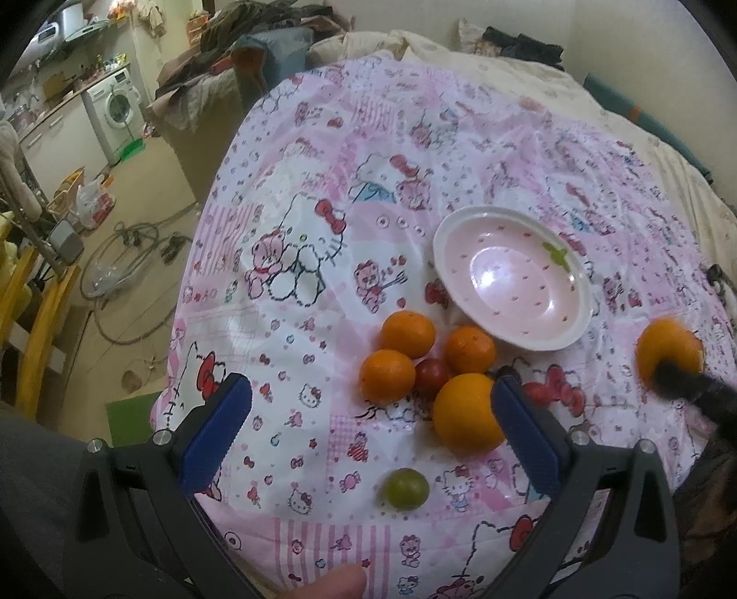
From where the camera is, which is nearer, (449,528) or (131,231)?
(449,528)

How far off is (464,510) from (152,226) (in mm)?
1445

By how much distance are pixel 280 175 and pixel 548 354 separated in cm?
37.9

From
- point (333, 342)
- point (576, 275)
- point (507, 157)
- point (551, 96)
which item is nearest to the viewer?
point (333, 342)

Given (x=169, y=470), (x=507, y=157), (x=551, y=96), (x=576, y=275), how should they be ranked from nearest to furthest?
(x=169, y=470) < (x=576, y=275) < (x=507, y=157) < (x=551, y=96)

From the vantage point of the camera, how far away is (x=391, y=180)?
1.161 feet

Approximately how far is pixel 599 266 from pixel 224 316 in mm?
456

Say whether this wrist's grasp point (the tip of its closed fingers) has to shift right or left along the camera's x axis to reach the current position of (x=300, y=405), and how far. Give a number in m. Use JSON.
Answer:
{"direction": "left", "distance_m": 0.051}

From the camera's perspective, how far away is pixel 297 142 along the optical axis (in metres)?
0.374

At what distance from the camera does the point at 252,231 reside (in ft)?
0.977

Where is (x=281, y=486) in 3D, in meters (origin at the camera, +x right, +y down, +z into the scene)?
(-0.062, 0.134, 0.160)

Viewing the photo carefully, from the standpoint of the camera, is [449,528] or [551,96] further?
[551,96]

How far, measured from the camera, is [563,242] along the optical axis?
29.9cm

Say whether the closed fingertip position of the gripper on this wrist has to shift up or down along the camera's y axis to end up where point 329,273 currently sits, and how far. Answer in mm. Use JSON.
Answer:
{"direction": "up", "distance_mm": 55}

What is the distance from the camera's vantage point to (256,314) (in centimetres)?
23.0

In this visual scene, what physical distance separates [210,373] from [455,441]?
0.204 metres

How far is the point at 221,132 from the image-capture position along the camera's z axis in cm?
59.3

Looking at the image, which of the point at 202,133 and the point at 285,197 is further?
the point at 202,133

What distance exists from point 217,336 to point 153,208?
1.335m

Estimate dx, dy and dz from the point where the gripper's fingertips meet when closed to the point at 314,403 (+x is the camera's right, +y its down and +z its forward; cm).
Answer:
(-4.2, 4.6, 6.9)

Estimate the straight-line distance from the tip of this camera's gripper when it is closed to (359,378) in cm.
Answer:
7.5

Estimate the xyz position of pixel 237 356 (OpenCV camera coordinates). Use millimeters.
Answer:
(-108, 50, 211)

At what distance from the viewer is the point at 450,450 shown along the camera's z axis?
191 mm

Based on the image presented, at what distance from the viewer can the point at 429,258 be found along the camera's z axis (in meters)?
0.290

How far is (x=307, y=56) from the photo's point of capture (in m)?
0.571

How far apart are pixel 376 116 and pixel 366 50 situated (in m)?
0.479

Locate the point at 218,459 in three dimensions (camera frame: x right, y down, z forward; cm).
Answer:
(-4.9, 5.3, 7.1)
